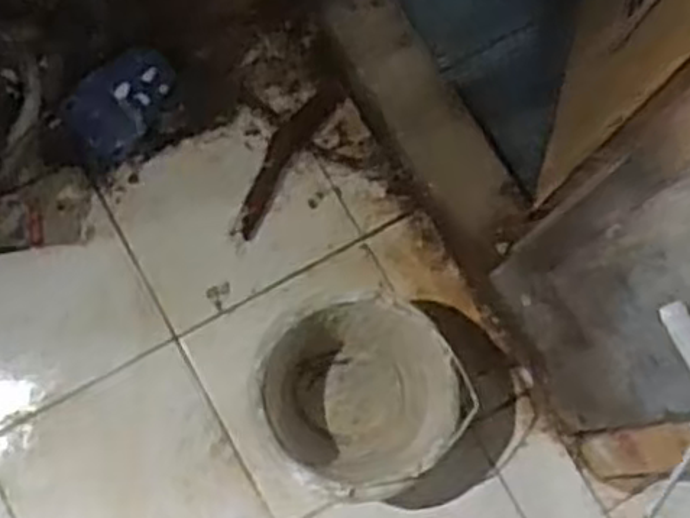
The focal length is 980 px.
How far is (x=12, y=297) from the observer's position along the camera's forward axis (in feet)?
4.461

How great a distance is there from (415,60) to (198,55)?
313 mm

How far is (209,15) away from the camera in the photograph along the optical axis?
4.606ft

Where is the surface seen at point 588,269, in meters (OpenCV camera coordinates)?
(0.241, 0.011, 0.981)

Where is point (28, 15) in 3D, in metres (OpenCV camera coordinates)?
(-0.415, -0.319, 1.266)

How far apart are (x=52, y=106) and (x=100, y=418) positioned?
0.436 m

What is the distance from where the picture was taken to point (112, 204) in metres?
1.373

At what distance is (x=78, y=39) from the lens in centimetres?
132.6

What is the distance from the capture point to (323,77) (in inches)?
56.85

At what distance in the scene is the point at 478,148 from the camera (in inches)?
54.24

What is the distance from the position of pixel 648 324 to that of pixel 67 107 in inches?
32.78

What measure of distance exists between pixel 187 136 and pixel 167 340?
0.294 metres

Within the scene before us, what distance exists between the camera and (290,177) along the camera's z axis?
4.669 ft

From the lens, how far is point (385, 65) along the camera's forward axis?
4.453ft

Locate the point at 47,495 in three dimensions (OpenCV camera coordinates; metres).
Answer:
(-0.406, 0.323, 1.319)

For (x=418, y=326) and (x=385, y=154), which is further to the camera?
(x=385, y=154)

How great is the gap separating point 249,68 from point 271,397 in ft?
1.691

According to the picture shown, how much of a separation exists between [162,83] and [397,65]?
1.063 ft

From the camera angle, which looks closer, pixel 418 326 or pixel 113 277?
pixel 418 326

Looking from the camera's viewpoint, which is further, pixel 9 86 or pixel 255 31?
pixel 255 31

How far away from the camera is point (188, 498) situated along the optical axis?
1.318 m
